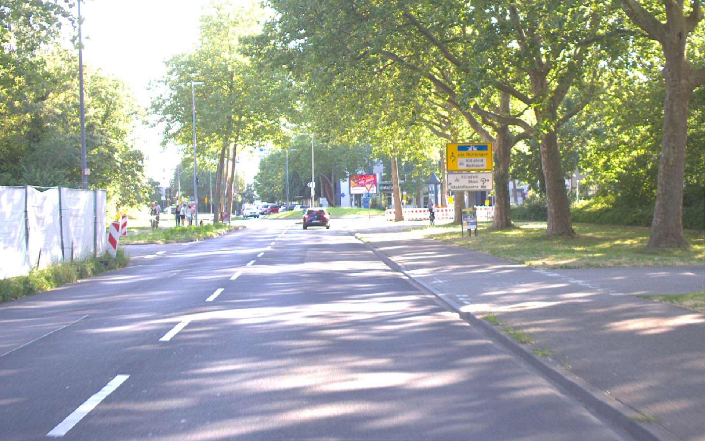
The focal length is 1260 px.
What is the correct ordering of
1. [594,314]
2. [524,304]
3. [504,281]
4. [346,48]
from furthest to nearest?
[346,48] → [504,281] → [524,304] → [594,314]

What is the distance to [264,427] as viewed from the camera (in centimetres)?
960

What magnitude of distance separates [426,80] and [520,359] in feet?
108

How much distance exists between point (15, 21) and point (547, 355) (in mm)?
21025

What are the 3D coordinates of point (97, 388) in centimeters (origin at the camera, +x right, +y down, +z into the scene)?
(-239, 162, 1193)

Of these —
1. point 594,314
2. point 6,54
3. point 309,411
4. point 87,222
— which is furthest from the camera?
point 6,54

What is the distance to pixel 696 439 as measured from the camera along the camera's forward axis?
8638mm

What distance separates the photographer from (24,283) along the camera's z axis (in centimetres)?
2401

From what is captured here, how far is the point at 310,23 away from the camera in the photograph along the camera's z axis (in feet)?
156

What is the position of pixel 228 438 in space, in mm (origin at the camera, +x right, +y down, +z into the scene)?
(-875, 1594, 9059)

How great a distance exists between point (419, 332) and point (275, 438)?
7.94 m

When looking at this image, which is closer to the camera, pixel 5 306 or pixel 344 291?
pixel 5 306

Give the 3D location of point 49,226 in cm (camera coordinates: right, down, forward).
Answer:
(-633, 23, 2646)

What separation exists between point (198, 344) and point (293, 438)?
6.51 m

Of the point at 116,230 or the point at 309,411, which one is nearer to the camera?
the point at 309,411

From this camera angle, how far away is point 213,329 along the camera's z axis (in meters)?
17.2

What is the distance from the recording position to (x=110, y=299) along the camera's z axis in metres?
24.1

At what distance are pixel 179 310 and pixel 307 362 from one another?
24.2ft

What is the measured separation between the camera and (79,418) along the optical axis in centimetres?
999

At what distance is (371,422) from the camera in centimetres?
971

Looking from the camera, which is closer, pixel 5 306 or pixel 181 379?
pixel 181 379

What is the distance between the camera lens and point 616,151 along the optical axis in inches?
2752

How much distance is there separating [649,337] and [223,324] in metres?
6.08
